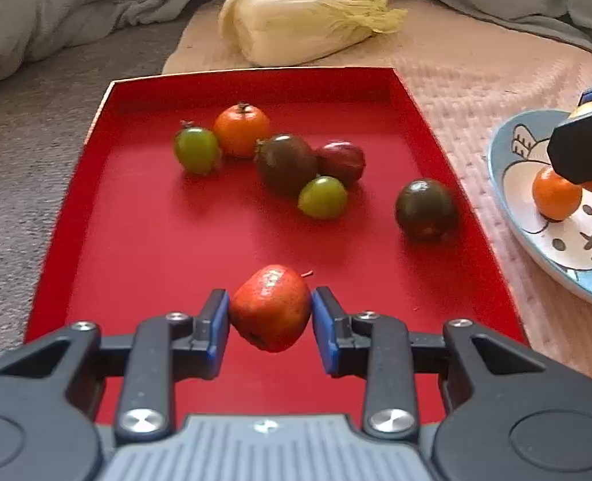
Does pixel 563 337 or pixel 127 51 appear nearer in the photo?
pixel 563 337

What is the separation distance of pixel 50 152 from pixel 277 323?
0.288 m

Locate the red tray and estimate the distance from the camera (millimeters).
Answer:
(147, 254), 246 millimeters

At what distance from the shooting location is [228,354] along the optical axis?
211 millimetres

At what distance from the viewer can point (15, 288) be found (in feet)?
0.755

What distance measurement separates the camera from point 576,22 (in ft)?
1.450

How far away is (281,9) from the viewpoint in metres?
0.344

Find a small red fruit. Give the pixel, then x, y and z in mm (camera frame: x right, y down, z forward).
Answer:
(271, 307), at (-8, 23, 141)

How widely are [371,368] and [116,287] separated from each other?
0.189 m

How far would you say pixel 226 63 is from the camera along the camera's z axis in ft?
1.261

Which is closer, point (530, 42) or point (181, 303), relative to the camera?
point (181, 303)

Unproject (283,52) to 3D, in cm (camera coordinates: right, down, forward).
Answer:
(-1.0, -17.4, 36.8)

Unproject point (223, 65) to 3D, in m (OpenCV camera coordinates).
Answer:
(-0.069, -0.168, 0.381)

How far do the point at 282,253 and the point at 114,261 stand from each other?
10.2 cm

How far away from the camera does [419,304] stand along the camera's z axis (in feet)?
0.758

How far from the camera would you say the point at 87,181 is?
0.259 m

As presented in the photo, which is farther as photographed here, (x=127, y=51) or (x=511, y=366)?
(x=127, y=51)

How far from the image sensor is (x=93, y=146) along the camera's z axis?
26.8 cm

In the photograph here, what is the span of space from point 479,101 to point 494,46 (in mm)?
148
